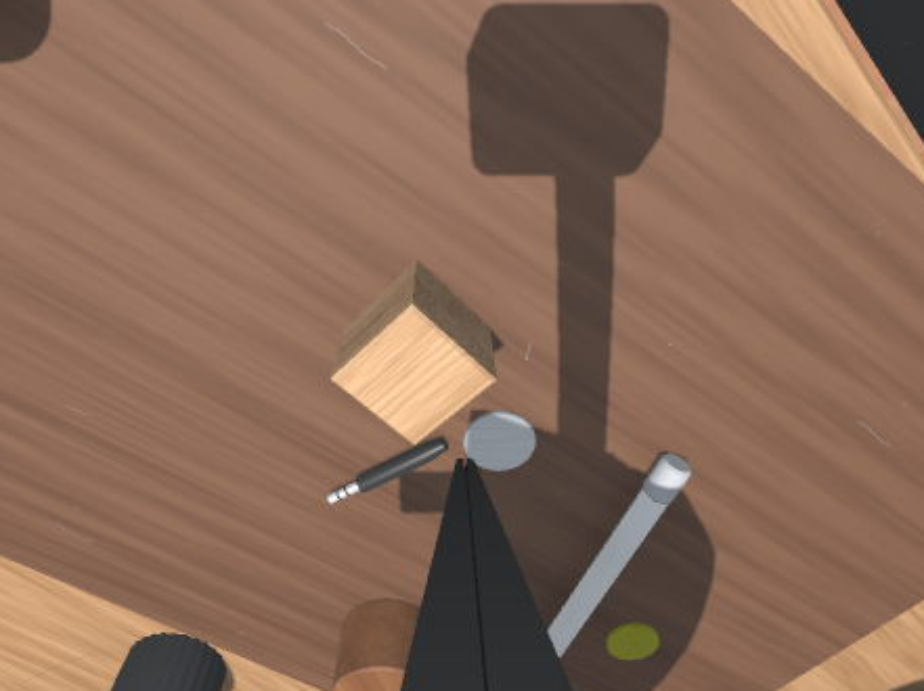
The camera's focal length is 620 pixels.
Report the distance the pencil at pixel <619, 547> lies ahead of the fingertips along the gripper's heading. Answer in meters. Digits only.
0.022
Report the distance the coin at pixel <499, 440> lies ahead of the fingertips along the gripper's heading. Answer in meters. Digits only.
0.031
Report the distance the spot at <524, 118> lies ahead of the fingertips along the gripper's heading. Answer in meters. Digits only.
0.035
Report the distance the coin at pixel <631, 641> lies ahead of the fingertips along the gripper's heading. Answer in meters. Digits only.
0.029
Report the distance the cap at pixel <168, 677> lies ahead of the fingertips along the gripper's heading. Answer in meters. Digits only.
0.018
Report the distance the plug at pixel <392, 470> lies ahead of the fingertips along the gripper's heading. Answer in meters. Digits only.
0.028
